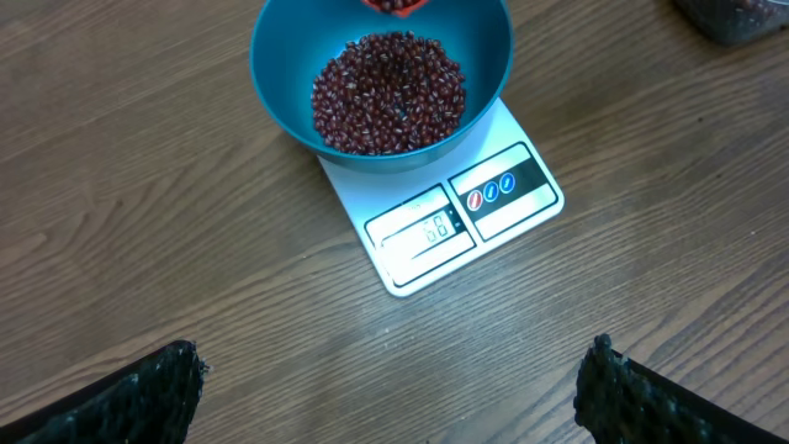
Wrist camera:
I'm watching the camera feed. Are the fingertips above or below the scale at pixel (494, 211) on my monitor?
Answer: Below
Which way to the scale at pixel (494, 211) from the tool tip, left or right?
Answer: Right
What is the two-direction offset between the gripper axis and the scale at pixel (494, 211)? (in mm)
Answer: Right 75 mm / down 53 mm
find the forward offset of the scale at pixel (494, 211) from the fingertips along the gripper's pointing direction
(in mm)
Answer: 205 mm
